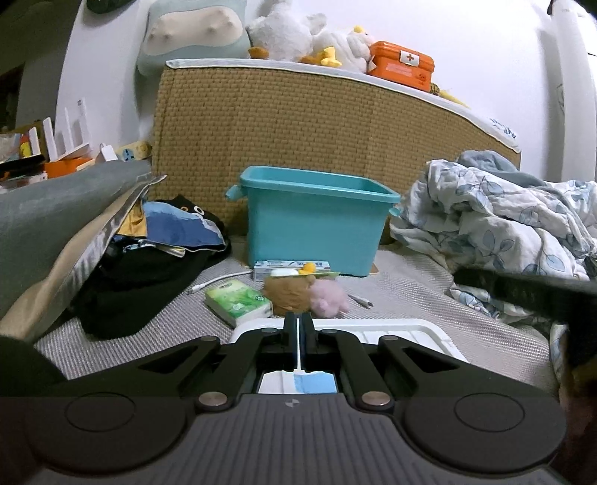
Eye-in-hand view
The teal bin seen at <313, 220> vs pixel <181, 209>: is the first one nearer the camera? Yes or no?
yes
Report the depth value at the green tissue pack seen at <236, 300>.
0.32 m
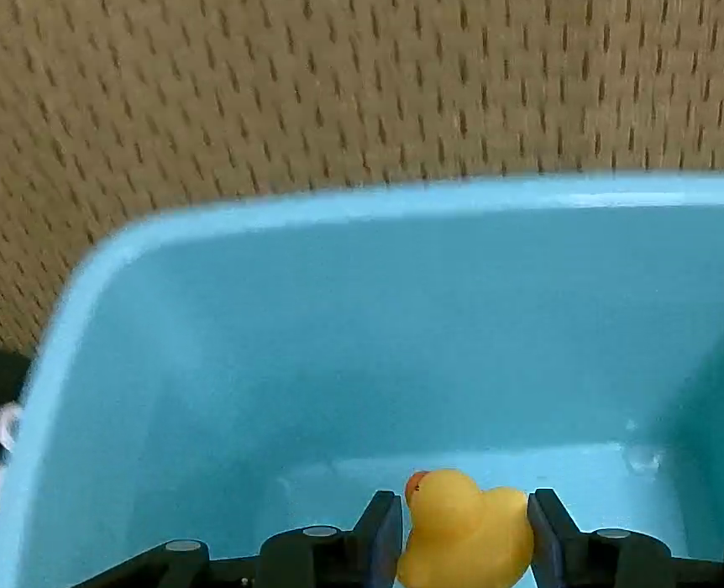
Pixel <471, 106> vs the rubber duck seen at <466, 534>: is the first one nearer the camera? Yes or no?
no
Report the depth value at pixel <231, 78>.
0.25 m
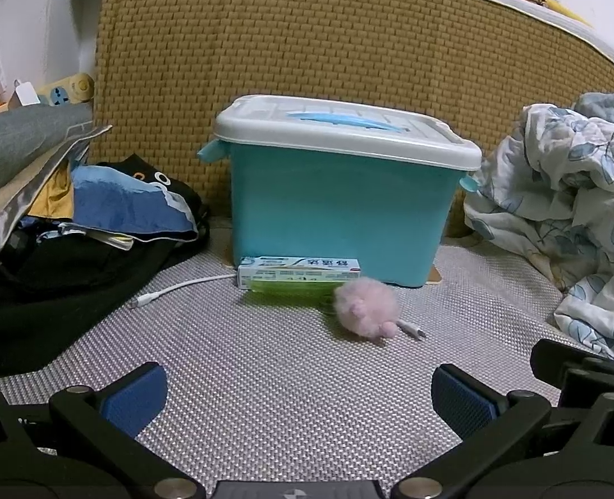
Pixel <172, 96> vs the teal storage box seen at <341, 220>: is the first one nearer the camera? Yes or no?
no
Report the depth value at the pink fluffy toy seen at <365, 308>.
0.33 m
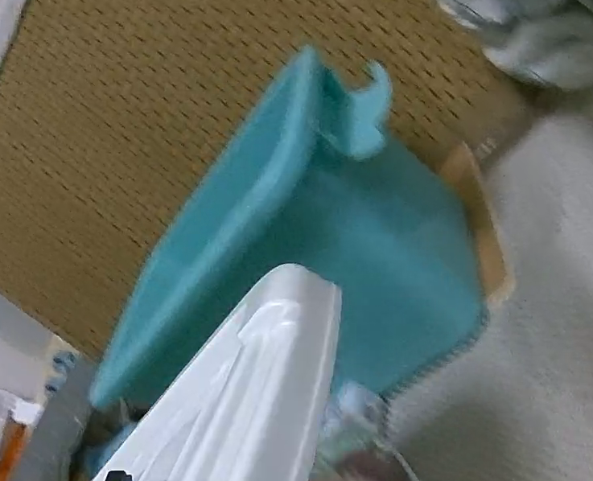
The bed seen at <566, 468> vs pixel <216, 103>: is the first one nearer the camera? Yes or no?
yes
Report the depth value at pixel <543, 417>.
0.25 m
